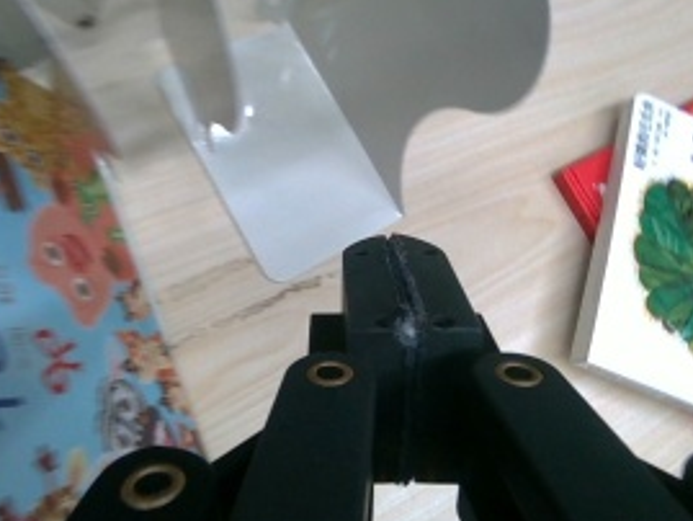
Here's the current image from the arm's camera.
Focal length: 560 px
What's the distance to the spot at pixel x=591, y=21 from the camera position?
1. 30.5 in 2. 21.5 in 3. 15.1 in 4. 43.4 in
3.
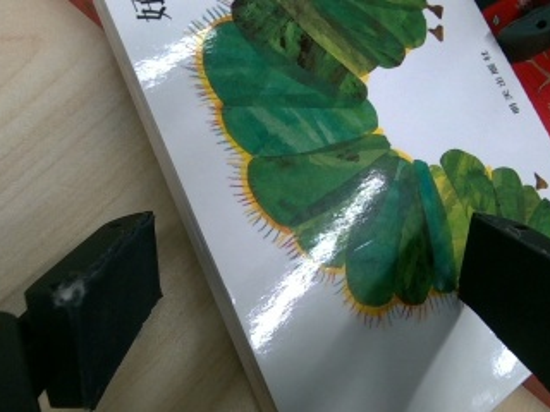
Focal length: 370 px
What's the distance to the spot at pixel x=217, y=385 from the camera position?
1. 1.9 in 2. 3.9 in
2.
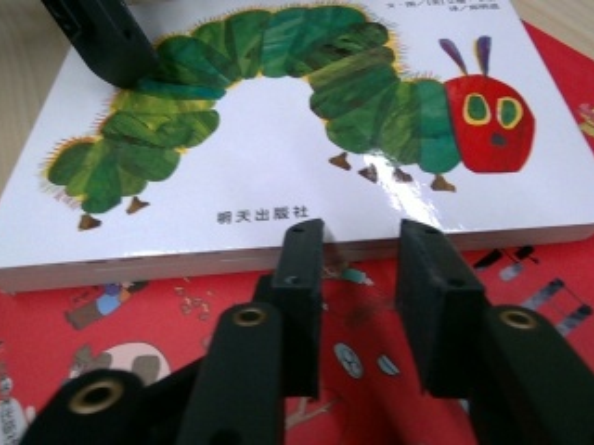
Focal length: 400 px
What's the distance to the spot at pixel x=108, y=45 from the camera position?
1. 2.5 in 2. 4.6 in
2.
